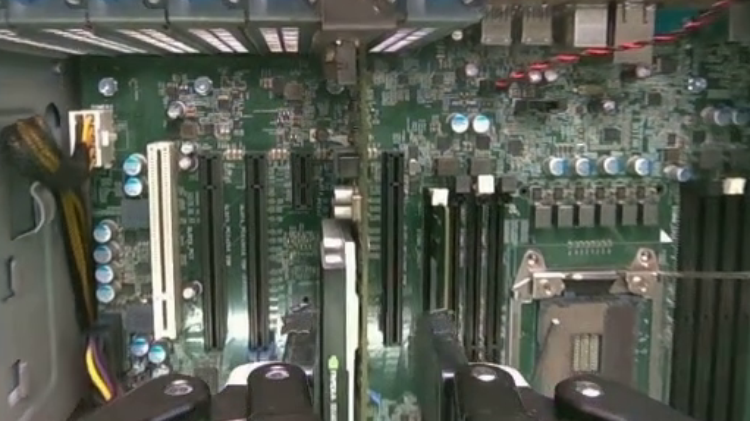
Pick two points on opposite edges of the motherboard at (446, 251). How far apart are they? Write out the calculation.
Real span ≈ 27.1 cm
Edge pixels: (96, 279), (678, 234)
Span in the image = √((678 − 96)² + (279 − 234)²) = 584 px
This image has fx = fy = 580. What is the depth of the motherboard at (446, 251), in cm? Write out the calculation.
Depth = focal length × real span / span in the image = 580 × 27.1 / 584 = 26.9 cm
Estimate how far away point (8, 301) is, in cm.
20.0
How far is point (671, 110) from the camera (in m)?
0.27
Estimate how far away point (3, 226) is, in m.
0.20
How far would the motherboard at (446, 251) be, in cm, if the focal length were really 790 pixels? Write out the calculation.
Depth = focal length × real span / span in the image = 790 × 27.1 / 584 = 36.7 cm
